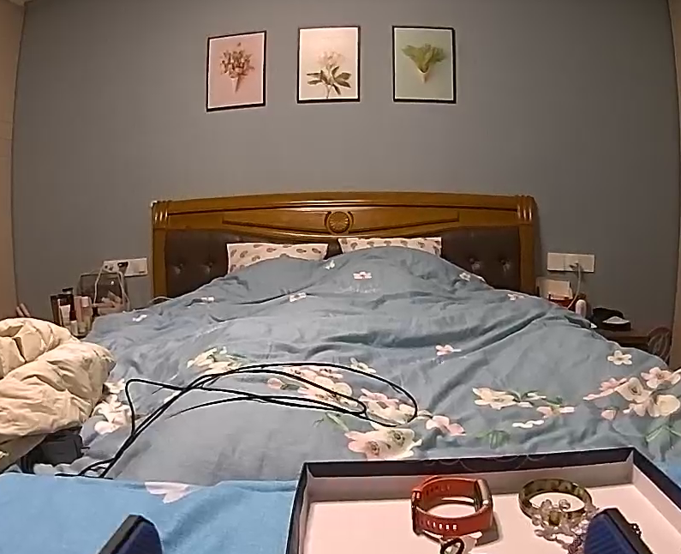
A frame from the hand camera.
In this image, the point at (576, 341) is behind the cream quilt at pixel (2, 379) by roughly 0.45 m.
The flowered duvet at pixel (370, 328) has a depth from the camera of 1.28 m.
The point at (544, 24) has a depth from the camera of 2.33 m.
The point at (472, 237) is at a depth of 2.36 m.
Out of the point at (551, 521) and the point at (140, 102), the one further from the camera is the point at (140, 102).
